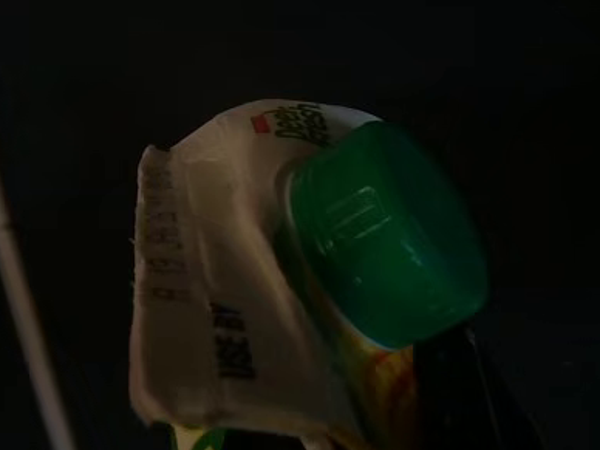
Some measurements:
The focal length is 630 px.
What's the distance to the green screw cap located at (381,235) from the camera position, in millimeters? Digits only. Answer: 66
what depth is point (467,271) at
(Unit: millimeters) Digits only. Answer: 69
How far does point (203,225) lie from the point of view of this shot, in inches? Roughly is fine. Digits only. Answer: 3
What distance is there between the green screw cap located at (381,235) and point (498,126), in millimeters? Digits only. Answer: 321
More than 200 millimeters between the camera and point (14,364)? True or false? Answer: True
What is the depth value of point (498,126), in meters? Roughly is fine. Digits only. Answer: 0.36
